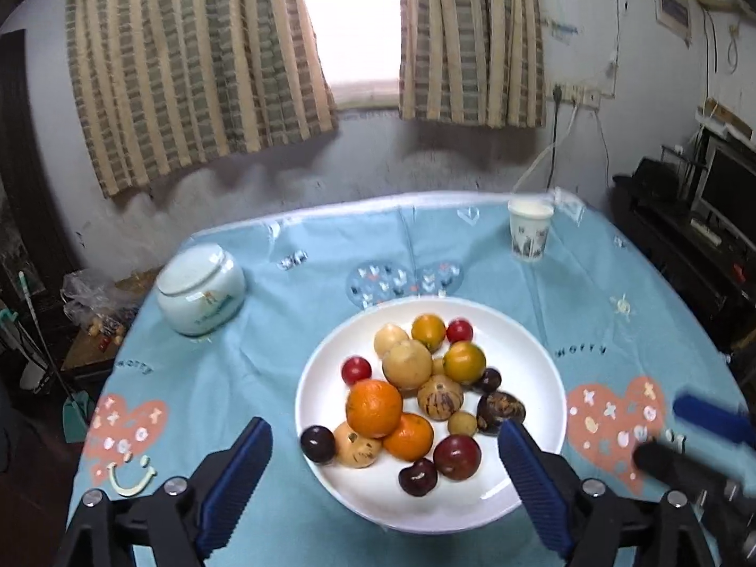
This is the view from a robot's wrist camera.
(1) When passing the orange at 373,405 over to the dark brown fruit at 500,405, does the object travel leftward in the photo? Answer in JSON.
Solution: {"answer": "no"}
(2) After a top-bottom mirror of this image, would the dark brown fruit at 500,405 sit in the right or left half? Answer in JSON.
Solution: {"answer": "right"}
